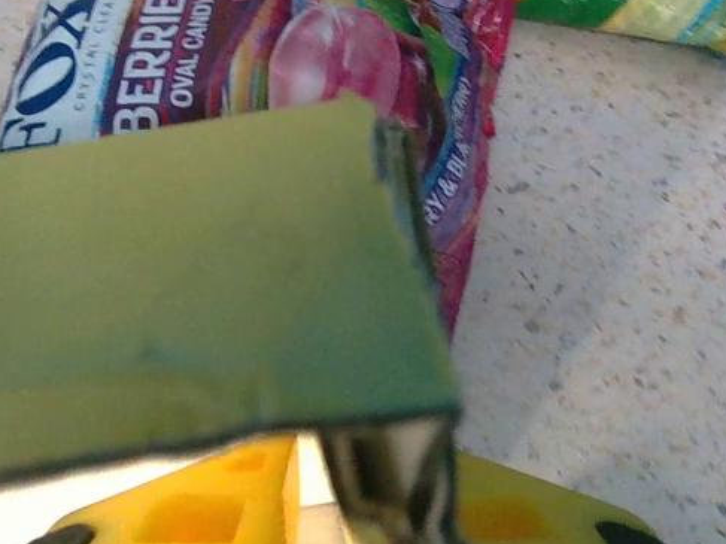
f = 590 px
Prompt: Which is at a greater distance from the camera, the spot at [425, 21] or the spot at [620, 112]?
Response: the spot at [620, 112]

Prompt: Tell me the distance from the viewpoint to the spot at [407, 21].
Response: 15.8 cm

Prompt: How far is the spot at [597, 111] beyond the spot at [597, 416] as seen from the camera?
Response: 3.1 cm

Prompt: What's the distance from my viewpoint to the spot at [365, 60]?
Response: 14.5 cm

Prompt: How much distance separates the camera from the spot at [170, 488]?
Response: 7.3 cm

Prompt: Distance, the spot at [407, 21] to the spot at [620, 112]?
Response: 8.4 cm

